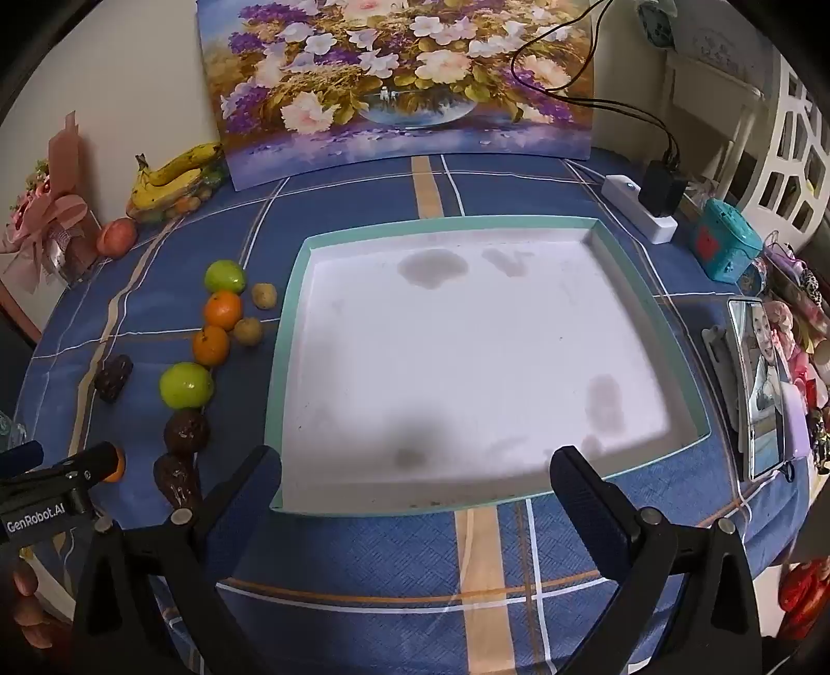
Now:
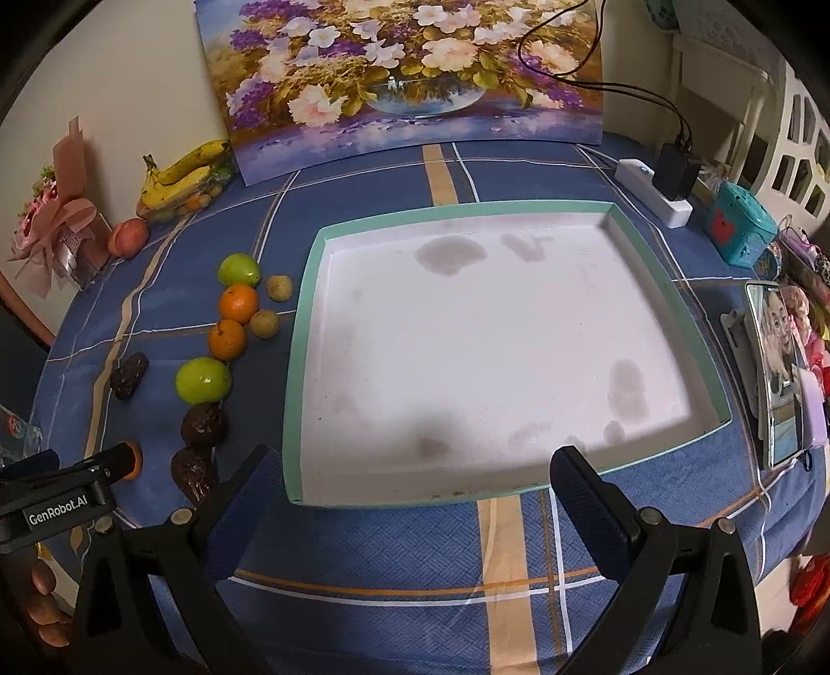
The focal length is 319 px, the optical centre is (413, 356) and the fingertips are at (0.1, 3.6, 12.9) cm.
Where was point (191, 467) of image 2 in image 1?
[173, 472]
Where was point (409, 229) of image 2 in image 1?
[393, 241]
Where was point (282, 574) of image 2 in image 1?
[267, 581]
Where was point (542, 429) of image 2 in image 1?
[519, 442]
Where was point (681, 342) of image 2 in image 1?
[662, 358]
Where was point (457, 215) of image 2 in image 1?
[442, 228]
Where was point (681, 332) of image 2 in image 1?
[662, 347]
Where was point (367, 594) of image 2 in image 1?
[346, 600]
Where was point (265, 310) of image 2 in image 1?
[250, 317]
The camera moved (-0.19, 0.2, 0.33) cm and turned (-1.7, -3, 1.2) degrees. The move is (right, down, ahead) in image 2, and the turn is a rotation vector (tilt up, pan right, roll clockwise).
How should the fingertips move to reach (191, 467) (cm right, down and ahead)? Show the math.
Match in image 1: (173, 472)
Lens distortion: too large to triangulate
Estimated depth ~ 17.2 cm
Right of the camera ~ -15.5 cm
Down from the camera ~ 7.7 cm
Offset = (right, down, depth) - fingertips = (-15.5, 7.7, 17.2) - (0.1, 3.6, 12.9) = (-15.6, 4.1, 4.3) cm
Between the fingers? no
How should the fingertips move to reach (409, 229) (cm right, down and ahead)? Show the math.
Match in image 1: (393, 241)
Lens distortion: small
With the camera's turn undone = (393, 241) rotated by (1.7, 3, -1.2) degrees = (407, 231)
Disparity in x = 407 - 409 = -2 px, too small to triangulate
Estimated depth ~ 27.3 cm
Right of the camera ~ -0.4 cm
Down from the camera ~ -11.5 cm
Offset = (right, down, depth) - fingertips = (-0.4, -11.5, 27.3) - (0.1, 3.6, 12.9) = (-0.5, -15.1, 14.4) cm
Between the fingers? no
